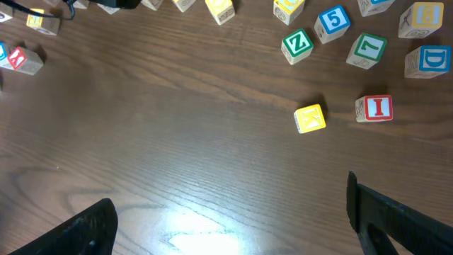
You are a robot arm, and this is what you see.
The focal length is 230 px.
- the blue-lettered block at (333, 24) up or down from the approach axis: up
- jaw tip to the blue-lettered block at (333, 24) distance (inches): 11.3
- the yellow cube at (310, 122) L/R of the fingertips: right
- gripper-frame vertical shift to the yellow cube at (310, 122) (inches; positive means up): -1.8
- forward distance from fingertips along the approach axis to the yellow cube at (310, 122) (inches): 7.6
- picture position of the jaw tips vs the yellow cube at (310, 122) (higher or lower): lower
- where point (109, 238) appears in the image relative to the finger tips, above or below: below
